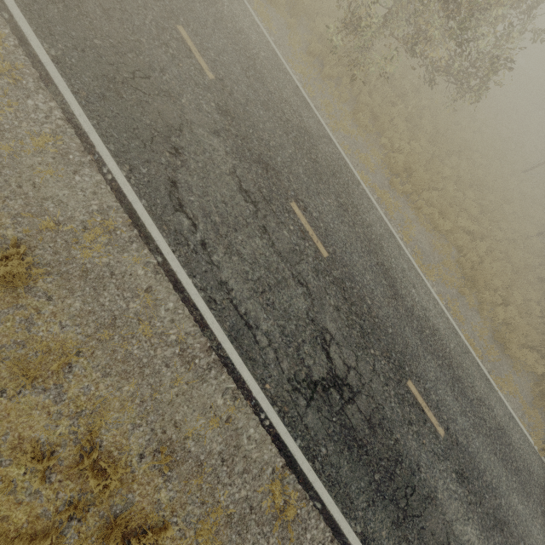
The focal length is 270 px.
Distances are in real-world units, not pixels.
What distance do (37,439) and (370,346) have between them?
6867 millimetres

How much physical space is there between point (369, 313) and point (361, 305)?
333mm

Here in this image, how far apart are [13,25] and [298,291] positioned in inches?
322

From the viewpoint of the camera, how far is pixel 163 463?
4.28 metres

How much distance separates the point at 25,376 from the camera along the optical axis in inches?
149

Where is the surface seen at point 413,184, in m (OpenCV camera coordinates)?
(5.91, -3.69, 11.42)

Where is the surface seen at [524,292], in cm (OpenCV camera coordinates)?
(1220, 97, 1317)

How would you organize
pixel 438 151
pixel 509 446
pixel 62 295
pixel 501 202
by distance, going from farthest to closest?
1. pixel 501 202
2. pixel 438 151
3. pixel 509 446
4. pixel 62 295

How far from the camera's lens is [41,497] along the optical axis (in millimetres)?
3799

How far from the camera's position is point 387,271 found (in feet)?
28.4

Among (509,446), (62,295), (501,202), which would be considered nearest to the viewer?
(62,295)

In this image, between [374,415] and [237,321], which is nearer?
[237,321]

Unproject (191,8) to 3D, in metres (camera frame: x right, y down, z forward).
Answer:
(-2.40, -7.79, 8.05)

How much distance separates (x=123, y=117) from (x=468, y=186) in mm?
16685

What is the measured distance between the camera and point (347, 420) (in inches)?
246

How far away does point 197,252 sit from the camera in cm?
582

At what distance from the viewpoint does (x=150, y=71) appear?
665 cm

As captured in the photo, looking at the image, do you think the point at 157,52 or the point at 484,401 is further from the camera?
the point at 484,401

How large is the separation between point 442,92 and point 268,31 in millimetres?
12774

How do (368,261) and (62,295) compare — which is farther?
(368,261)

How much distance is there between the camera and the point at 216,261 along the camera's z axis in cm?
596

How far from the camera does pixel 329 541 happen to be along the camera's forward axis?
541 cm

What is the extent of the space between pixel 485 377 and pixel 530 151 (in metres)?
23.8
